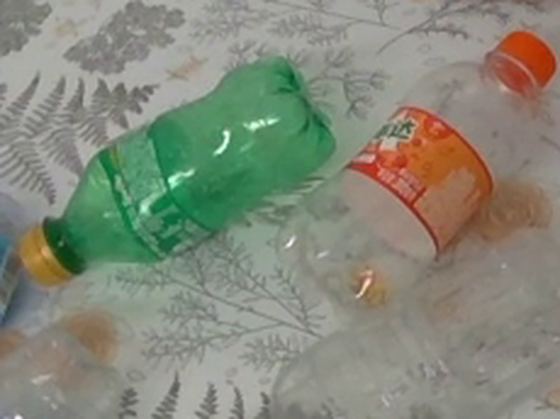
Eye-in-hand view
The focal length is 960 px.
The width across the green bottle at <183, 174> works out to 5.8 centimeters.
Taking its longest dimension, the green bottle at <183, 174> measures about 15.7 centimeters.
